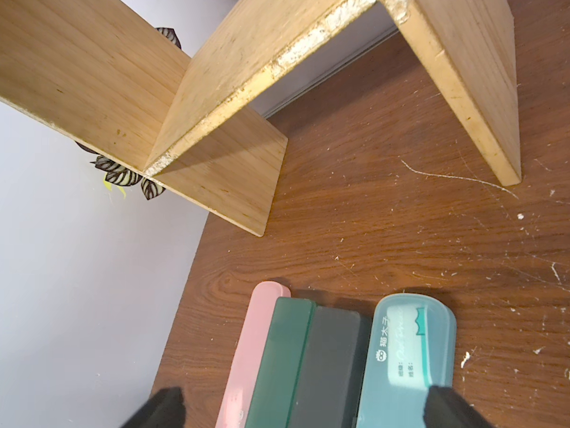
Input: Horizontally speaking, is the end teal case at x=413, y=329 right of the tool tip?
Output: Yes
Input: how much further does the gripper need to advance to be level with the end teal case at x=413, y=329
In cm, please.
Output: 15.6
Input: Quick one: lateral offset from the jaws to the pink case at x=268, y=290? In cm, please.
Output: left 4.1
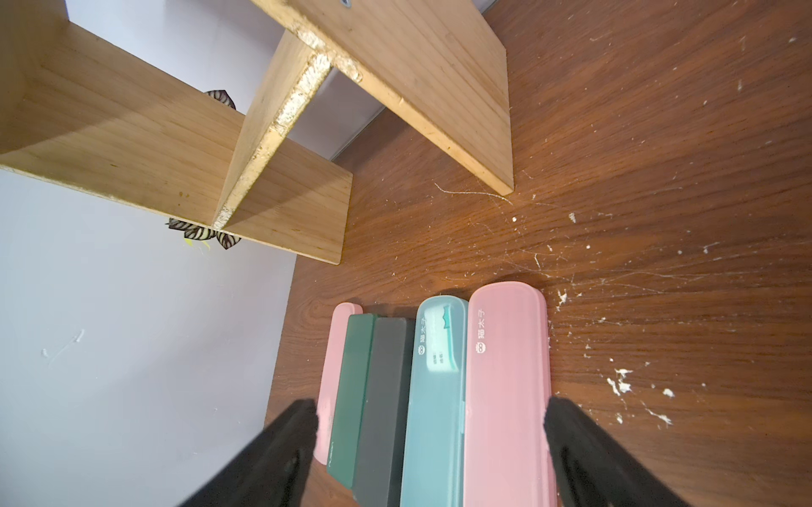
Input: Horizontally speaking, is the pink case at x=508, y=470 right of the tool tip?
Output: Yes
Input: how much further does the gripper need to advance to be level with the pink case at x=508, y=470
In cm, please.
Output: 7.0
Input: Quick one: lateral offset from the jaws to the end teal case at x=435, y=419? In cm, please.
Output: right 1.0
